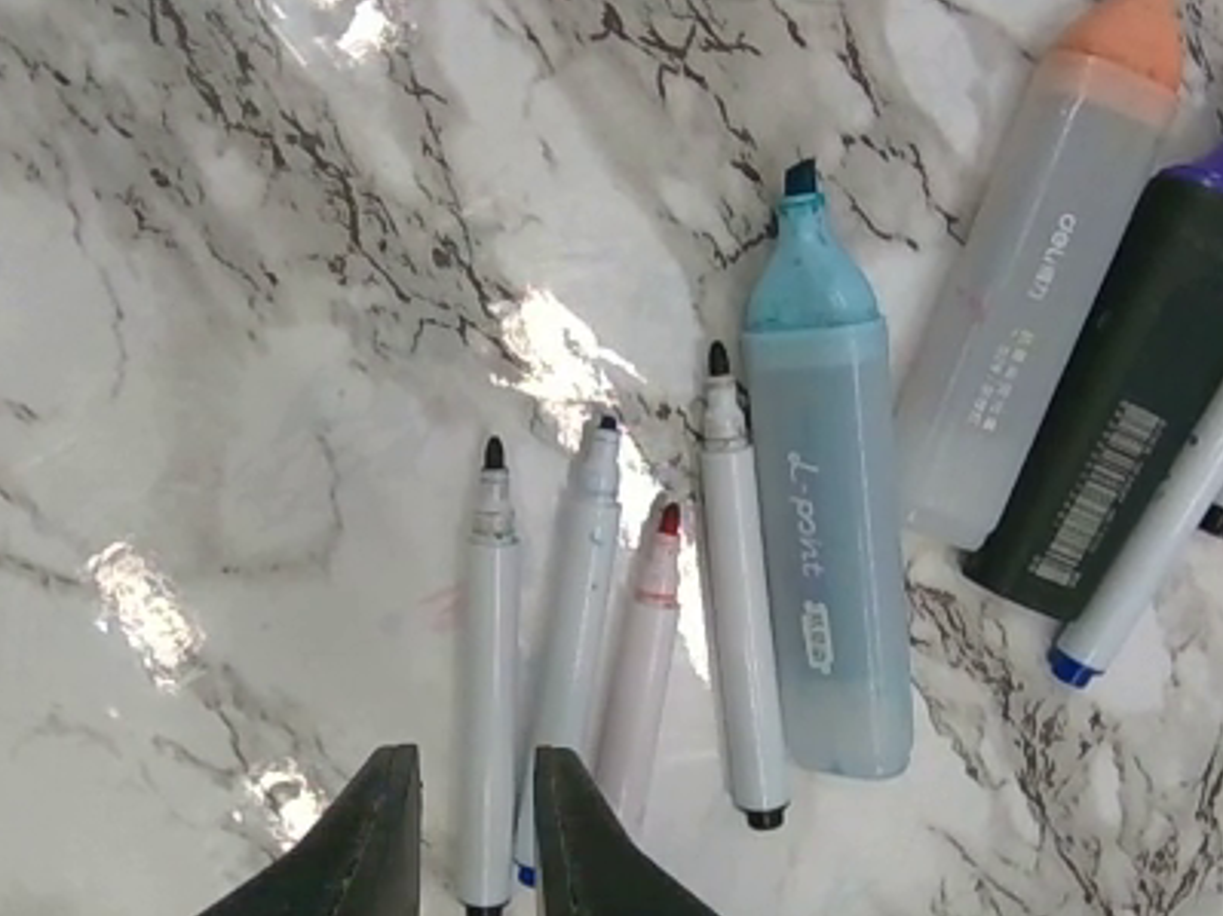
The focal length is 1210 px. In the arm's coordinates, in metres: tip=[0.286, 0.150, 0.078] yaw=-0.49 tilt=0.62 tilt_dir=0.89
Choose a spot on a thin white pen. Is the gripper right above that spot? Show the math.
Thin white pen: pixel (488, 779)
Going straight down, the gripper lands at: (439, 634)
Offset right in the picture ~ 0.009 m
Offset up in the picture ~ -0.027 m
Picture right, in the arm's axes = (cos(yaw), sin(yaw)) = (cos(-0.49), sin(-0.49)) = (0.882, -0.471)
Picture up, in the arm's axes = (-sin(yaw), cos(yaw)) = (0.471, 0.882)
Move = offset right * picture right + offset up * picture up = 0.009 * (0.882, -0.471) + (-0.027) * (0.471, 0.882) = (-0.005, -0.028) m
Goal = tip + move = (0.286, 0.150) + (-0.005, -0.028) = (0.281, 0.122) m
Length of the move = sqrt((-0.005)**2 + (-0.028)**2) = 0.028 m
Lined up (within 0.02 m)? 0.028 >= 0.02, so no
